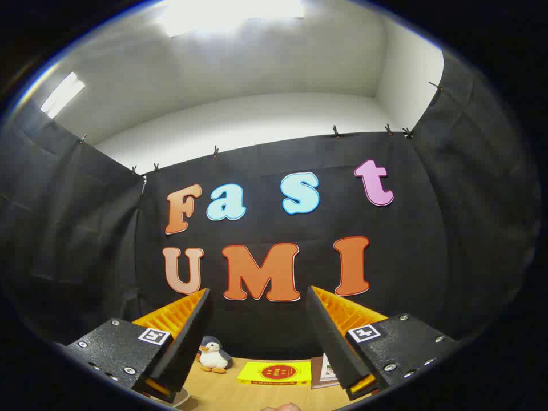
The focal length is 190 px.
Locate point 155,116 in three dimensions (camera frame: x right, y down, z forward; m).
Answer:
(-1.581, -1.446, 1.915)

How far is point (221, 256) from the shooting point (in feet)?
2.888

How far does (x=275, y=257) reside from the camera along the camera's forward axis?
2.693ft

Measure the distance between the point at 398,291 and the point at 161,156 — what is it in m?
2.196

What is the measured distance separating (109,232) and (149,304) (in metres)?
0.605

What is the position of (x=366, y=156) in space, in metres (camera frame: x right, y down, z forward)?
(0.532, -0.323, 0.953)

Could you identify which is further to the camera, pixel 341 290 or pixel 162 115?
pixel 162 115

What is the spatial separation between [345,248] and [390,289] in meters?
0.324

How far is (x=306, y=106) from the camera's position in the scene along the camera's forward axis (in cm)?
170.0

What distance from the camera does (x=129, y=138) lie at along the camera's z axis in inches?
74.97

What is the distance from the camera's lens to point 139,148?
1719mm

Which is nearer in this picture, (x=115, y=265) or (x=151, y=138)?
(x=115, y=265)

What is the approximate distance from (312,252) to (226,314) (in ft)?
1.771

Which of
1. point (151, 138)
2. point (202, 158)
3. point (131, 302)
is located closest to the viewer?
point (131, 302)

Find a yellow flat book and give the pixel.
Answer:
(276, 373)

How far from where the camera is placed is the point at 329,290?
0.706 metres

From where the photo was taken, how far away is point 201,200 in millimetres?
1072

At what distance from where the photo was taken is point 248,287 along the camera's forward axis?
0.781 m

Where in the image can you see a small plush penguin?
(213, 355)
